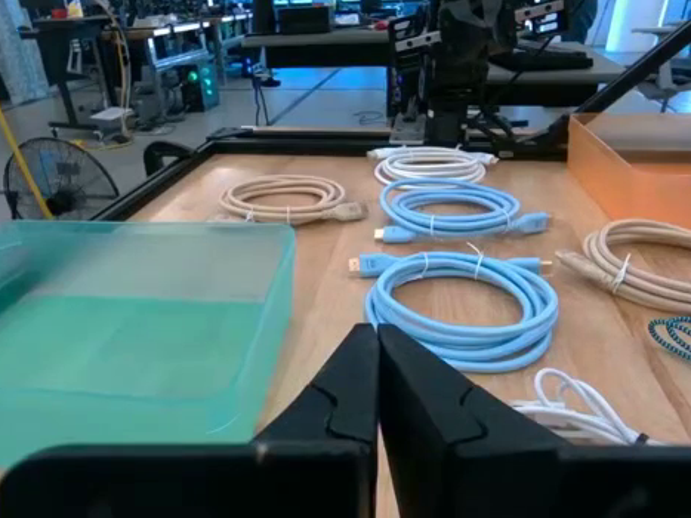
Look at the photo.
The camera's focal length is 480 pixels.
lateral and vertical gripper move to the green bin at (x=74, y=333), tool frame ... 206mm left, then 125mm down
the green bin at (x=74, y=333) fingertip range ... 330mm
